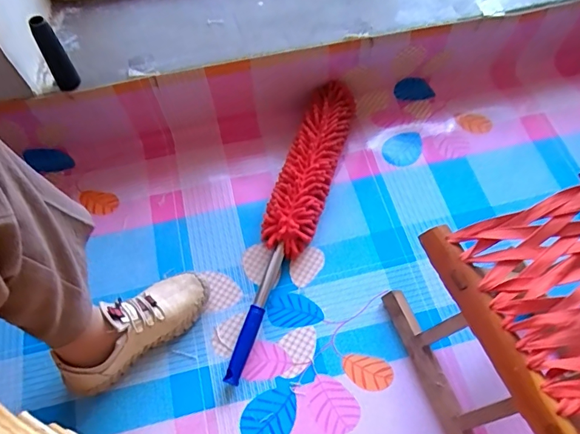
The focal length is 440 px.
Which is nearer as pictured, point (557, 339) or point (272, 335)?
point (557, 339)

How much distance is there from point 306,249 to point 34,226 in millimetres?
408

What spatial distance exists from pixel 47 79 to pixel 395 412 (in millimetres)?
768

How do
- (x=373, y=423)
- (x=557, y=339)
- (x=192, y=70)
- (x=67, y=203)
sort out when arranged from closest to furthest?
(x=557, y=339) → (x=67, y=203) → (x=373, y=423) → (x=192, y=70)

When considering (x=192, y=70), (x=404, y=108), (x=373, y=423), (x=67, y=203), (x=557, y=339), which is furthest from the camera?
(x=404, y=108)

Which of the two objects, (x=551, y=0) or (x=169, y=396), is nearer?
(x=169, y=396)

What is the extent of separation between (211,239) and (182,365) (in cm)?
20.9

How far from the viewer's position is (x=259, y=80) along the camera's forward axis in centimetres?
77.7

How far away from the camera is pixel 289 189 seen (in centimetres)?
72.3

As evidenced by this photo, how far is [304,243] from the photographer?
2.383 feet

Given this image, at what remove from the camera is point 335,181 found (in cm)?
82.1

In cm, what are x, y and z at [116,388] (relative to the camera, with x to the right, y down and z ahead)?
(-25.5, 25.3, 64.7)

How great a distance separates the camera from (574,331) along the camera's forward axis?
42.7 cm

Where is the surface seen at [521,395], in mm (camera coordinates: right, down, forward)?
(216, 167, 410)

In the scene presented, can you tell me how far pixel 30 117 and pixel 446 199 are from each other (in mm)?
727

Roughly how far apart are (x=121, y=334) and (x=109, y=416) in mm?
128

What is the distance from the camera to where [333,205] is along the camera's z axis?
2.570ft

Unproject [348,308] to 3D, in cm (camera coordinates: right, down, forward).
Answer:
(9.3, 14.4, 69.6)

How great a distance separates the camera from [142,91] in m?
0.76

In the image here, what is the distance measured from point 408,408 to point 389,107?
548mm

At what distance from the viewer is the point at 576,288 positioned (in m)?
0.45

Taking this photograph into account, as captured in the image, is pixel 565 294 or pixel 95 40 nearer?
pixel 565 294

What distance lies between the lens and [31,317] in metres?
0.50
